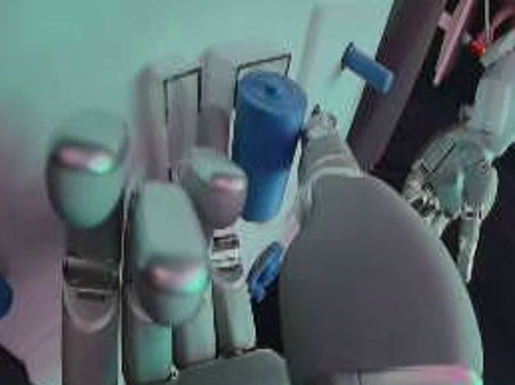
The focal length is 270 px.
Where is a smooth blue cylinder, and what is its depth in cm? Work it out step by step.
Pixel: (380, 78)
Opposite edges: (345, 53), (390, 86)
Size in the image = √((390 - 345)² + (86 - 53)²) = 56 px
Real size ≈ 4.3 cm
Distance from the camera = focal length × real size / size in the image = 270 × 4.3 / 56 = 20.7 cm
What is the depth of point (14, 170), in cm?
7.6
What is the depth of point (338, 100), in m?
0.260
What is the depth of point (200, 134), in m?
0.128
